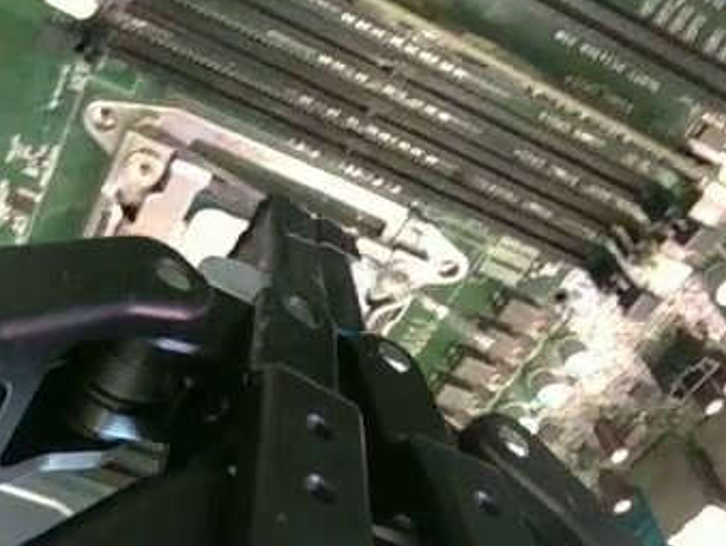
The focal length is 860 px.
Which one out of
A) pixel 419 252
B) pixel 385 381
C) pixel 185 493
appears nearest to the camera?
pixel 185 493

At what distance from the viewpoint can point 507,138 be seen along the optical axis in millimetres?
205

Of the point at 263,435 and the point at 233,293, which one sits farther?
the point at 233,293

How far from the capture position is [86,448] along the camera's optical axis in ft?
0.331

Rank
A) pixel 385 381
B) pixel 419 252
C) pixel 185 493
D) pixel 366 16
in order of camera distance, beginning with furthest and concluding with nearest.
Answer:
pixel 419 252, pixel 366 16, pixel 385 381, pixel 185 493

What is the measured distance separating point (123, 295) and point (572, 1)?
0.124 meters

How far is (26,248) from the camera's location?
0.313 feet

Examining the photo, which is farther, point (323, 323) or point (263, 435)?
point (323, 323)

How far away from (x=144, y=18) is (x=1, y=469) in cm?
11.5

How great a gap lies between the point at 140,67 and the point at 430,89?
0.065 meters

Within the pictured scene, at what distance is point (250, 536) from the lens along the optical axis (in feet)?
0.234

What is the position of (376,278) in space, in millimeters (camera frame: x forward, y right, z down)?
(218, 3, 1)

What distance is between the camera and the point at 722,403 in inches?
10.16

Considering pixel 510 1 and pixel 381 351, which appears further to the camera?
pixel 510 1

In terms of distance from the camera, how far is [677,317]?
24.2cm

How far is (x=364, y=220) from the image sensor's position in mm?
213

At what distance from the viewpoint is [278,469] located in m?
0.081

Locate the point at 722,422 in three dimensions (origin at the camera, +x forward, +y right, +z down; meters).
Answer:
(0.257, 0.101, 0.043)

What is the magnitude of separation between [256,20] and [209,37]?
0.43 inches

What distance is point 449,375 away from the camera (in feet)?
0.792

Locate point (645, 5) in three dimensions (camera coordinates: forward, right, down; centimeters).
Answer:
(19.4, 5.9, -5.7)

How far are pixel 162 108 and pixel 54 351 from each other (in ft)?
0.367
